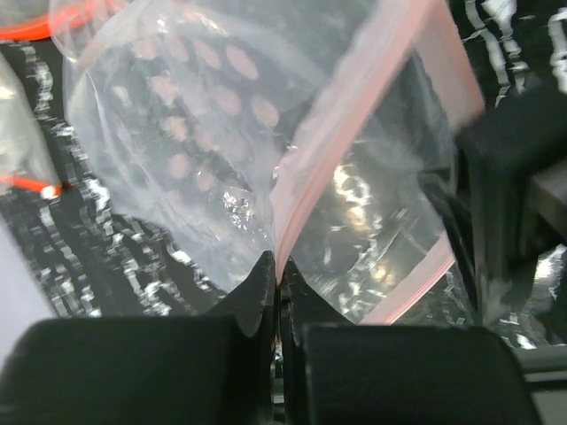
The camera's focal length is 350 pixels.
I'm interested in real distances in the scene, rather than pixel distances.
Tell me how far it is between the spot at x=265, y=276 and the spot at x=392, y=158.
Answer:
Estimated: 206 mm.
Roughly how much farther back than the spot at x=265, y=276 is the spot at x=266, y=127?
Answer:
Around 210 mm deeper.
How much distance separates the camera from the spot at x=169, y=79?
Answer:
Somewhere near 334 mm.
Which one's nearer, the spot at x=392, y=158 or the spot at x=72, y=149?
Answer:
The spot at x=392, y=158 is closest.
